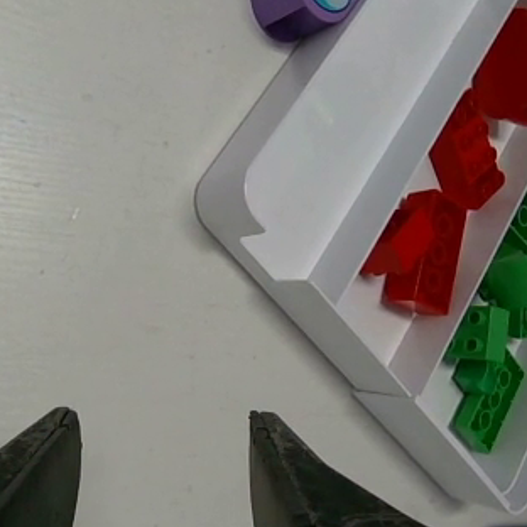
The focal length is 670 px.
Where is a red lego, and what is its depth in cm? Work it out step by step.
Position in the image: (407, 235)
Endpoints: (385, 228), (424, 252)
Size in the image = sqrt((424 - 385)^2 + (252 - 228)^2) = 46 px
Actual size ≈ 2.4 cm
Distance from the camera = focal length * actual size / size in the image = 670 * 2.4 / 46 = 35.0 cm
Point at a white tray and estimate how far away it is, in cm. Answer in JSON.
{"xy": [306, 184], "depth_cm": 34.1}
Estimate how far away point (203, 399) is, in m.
0.316
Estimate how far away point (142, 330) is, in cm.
29.6
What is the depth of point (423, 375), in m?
0.361
